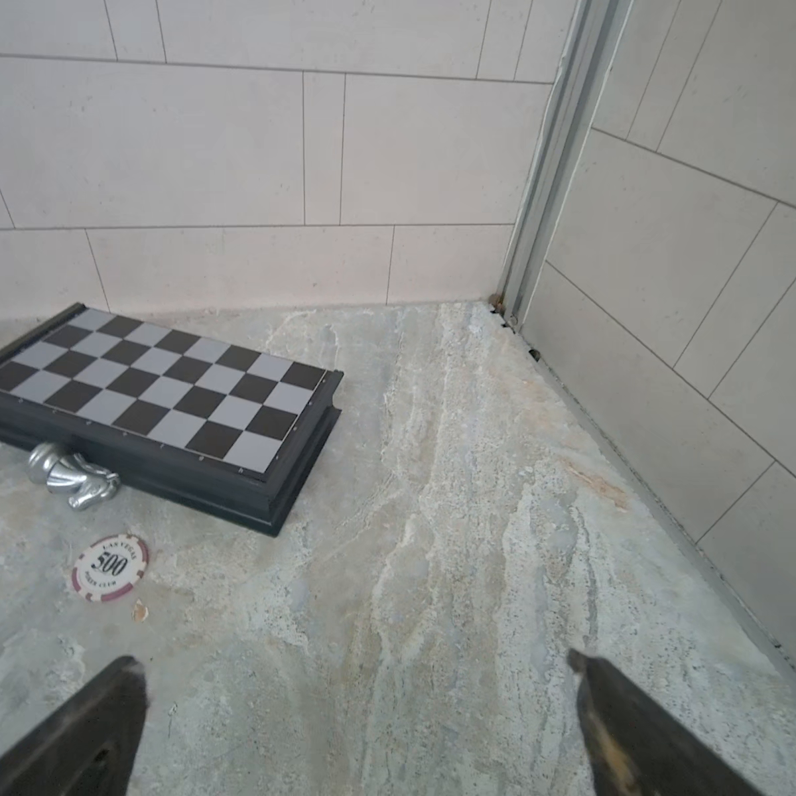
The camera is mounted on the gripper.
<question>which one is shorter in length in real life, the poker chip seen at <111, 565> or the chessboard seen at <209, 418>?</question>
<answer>the poker chip</answer>
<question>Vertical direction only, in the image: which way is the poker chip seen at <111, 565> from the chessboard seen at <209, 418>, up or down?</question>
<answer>down</answer>
